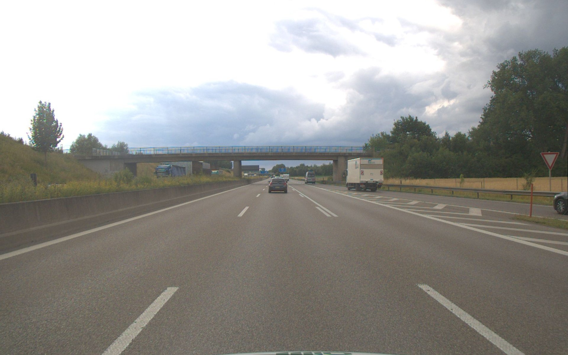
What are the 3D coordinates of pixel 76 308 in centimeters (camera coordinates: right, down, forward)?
(-249, 149, 560)

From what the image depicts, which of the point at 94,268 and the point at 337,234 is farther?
the point at 337,234

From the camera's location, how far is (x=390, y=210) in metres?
22.1

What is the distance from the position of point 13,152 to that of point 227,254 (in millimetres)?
75330

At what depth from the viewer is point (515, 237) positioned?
12.3 m

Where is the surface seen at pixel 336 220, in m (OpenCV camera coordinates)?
(1.70, 1.55, 17.00)

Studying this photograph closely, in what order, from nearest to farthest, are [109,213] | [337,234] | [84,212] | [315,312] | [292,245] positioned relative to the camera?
1. [315,312]
2. [292,245]
3. [337,234]
4. [84,212]
5. [109,213]

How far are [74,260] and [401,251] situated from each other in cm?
637

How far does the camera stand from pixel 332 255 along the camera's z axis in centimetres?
947

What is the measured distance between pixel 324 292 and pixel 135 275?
10.4ft

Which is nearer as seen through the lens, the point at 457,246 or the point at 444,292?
the point at 444,292

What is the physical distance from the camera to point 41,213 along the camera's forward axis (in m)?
11.7

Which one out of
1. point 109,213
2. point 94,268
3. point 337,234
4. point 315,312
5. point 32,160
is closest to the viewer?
point 315,312

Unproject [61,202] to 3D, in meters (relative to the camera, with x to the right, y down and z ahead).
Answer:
(-6.13, 0.72, 12.87)

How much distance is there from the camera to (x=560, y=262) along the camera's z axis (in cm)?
876

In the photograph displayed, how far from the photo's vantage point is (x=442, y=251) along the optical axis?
999 centimetres

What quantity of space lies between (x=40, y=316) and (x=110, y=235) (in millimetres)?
7487

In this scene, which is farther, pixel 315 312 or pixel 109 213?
pixel 109 213

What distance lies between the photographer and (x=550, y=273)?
7714 mm

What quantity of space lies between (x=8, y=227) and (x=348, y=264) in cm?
731

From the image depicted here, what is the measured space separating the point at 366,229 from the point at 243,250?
16.8ft

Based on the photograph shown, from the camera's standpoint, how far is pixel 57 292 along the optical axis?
20.9 ft

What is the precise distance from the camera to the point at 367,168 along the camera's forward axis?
49.8 meters
